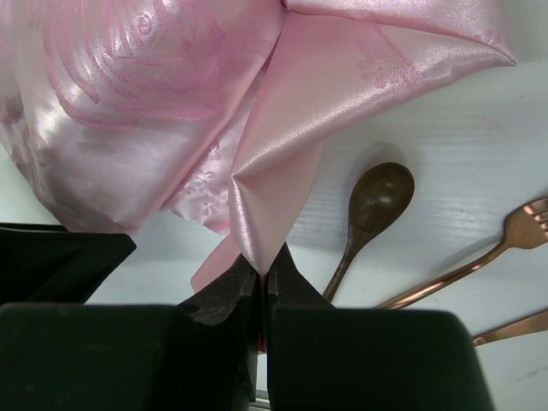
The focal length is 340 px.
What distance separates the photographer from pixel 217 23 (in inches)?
6.11

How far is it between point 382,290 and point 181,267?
0.504ft

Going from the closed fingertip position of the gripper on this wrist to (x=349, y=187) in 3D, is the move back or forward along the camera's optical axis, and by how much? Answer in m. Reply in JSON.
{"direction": "forward", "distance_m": 0.052}

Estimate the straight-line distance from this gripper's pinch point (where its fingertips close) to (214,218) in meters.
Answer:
0.089

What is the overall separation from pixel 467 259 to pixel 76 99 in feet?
0.786

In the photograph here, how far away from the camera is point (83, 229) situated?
228 millimetres

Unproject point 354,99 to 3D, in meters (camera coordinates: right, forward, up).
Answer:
(0.030, 0.138, 0.043)

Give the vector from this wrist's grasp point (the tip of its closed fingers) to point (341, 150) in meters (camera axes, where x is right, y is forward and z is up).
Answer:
(0.039, 0.041, 0.049)

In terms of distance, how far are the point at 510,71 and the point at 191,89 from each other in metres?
0.155

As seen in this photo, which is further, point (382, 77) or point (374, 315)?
point (382, 77)

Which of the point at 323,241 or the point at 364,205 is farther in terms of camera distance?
the point at 323,241

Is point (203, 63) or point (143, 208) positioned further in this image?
point (143, 208)

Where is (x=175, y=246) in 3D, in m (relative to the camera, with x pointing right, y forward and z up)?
(-0.082, 0.259, -0.033)

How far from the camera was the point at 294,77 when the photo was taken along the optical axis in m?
0.146

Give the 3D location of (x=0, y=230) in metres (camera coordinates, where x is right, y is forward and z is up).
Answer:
(-0.144, 0.170, -0.014)

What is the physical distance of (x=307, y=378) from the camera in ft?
0.096

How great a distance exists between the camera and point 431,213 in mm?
199

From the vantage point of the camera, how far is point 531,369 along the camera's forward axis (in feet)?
0.745

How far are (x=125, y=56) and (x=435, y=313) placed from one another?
0.551 feet

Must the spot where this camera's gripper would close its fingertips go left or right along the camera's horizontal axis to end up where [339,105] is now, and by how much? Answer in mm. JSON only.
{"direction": "right", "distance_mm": 29}

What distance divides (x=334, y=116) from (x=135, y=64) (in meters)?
0.096

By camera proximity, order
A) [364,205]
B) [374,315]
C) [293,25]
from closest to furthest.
[374,315] → [293,25] → [364,205]

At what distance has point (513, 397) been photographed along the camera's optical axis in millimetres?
240

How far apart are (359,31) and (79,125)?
15.2 centimetres

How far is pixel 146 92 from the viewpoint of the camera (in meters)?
0.167

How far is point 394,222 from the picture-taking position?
0.199 m

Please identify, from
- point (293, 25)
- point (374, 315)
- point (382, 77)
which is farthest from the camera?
point (293, 25)
